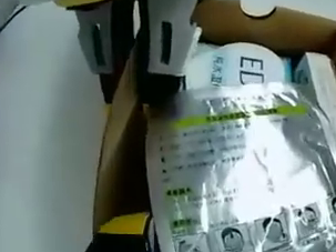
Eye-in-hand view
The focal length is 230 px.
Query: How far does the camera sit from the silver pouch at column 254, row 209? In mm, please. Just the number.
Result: 107
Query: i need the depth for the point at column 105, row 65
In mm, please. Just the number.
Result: 146
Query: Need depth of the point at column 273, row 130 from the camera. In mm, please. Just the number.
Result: 122
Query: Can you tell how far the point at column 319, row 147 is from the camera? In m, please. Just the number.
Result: 0.116
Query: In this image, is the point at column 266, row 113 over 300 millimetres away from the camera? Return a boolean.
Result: false
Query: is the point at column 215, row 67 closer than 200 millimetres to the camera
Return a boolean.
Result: true
